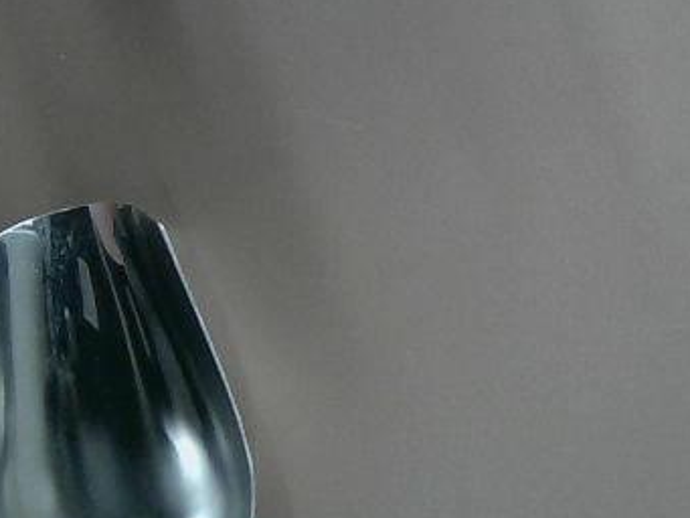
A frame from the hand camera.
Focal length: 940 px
**Question:** What is the distance between the camera and the steel scoop at pixel (x=96, y=448) in mm? Answer in JSON.
**Answer:** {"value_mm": 322}

